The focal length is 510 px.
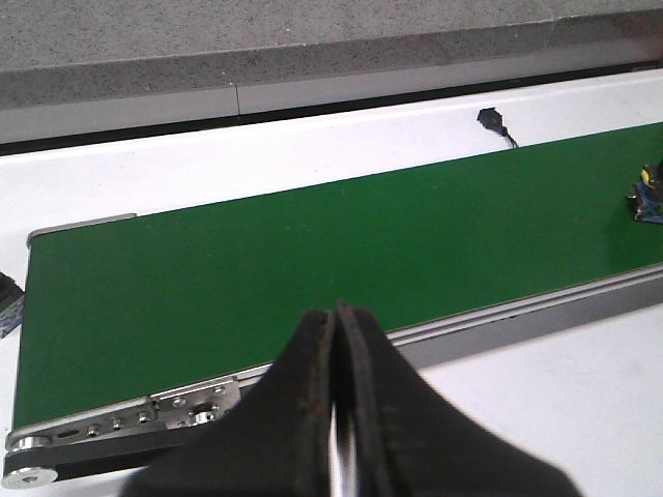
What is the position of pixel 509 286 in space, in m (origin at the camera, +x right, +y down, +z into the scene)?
(0.131, 0.043, 0.380)

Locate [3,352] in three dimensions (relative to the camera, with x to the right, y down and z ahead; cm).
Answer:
(-25.6, 9.7, 40.1)

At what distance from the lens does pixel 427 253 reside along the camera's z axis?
0.396m

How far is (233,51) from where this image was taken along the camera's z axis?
0.521 metres

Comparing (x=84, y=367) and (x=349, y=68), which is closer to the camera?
(x=84, y=367)

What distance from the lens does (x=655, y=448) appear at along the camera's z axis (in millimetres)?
382

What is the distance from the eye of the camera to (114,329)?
34.0cm

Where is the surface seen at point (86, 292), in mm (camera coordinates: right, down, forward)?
(-171, 45, 358)

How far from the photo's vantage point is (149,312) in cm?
35.0

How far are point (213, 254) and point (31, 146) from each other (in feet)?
0.999

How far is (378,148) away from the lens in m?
0.582

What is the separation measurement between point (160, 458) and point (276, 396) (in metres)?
0.289

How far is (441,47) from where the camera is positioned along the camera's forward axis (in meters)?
0.578

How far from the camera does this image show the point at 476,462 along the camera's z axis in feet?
0.189

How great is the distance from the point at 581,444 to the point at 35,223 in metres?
0.502

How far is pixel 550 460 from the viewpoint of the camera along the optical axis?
1.229ft

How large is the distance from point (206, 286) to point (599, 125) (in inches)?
20.25

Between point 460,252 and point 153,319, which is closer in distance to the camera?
point 153,319

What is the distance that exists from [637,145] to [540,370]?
242 millimetres

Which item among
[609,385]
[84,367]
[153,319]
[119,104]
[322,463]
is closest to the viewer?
[322,463]

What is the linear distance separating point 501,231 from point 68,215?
0.396 meters

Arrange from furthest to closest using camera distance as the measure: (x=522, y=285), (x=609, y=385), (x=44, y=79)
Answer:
(x=44, y=79)
(x=609, y=385)
(x=522, y=285)

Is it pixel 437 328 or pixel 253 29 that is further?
pixel 253 29
